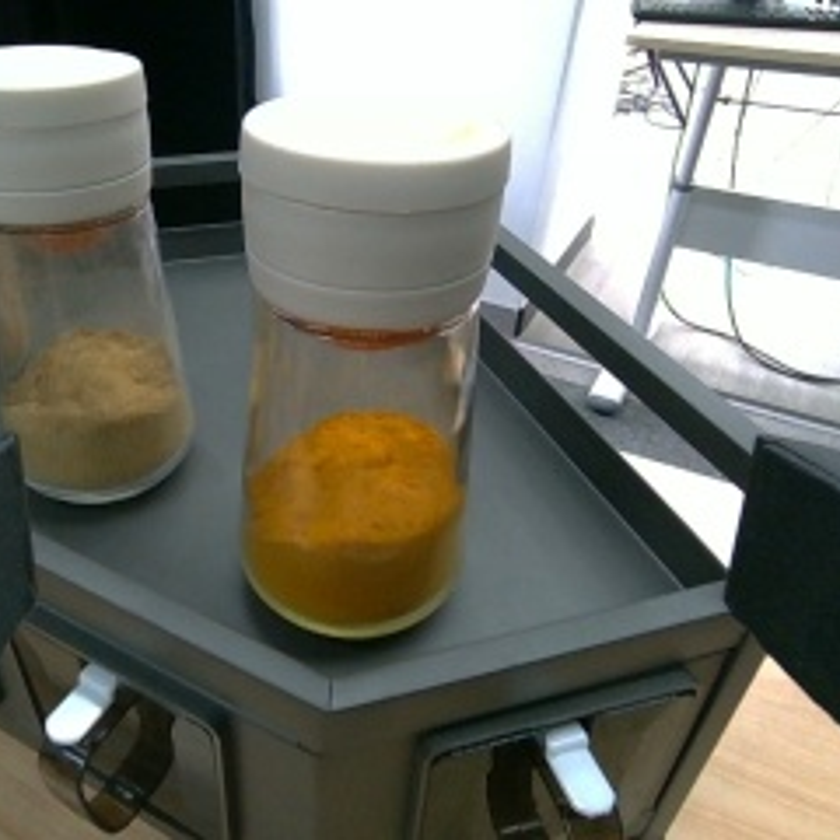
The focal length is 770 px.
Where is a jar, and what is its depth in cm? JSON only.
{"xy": [376, 176], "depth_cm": 13.3}
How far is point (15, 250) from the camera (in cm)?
20.1
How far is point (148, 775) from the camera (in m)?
0.21
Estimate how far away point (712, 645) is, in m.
0.19
